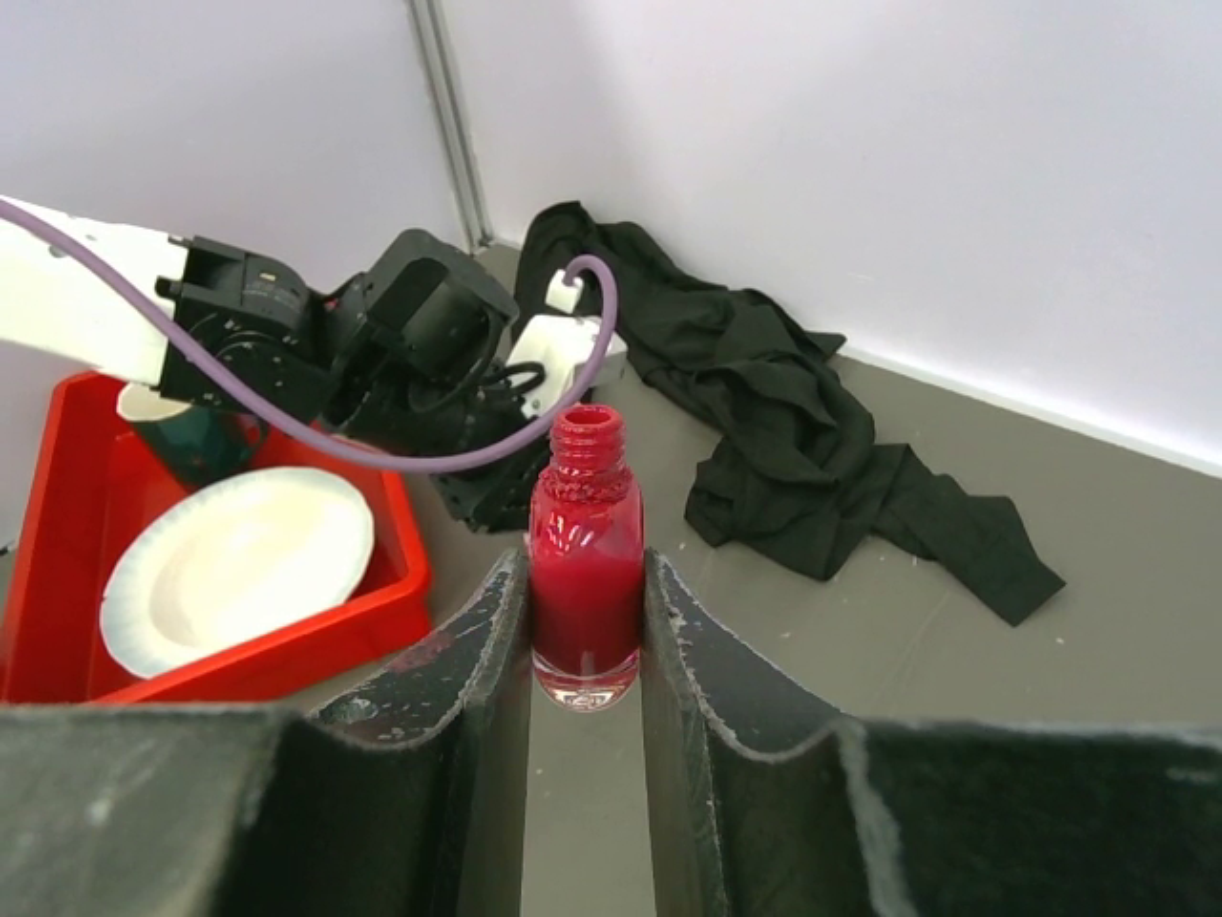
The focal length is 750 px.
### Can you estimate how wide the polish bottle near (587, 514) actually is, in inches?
0.7 in wide.

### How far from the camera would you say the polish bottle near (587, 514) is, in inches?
The camera is 4.9 in from the polish bottle near (587, 514).

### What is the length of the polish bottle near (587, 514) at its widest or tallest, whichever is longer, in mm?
56 mm end to end.

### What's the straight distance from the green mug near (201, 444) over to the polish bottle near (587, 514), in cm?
I get 64.9 cm.

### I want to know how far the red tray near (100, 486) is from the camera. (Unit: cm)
It's about 71.8 cm away.

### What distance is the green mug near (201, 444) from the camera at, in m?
Its depth is about 0.663 m.

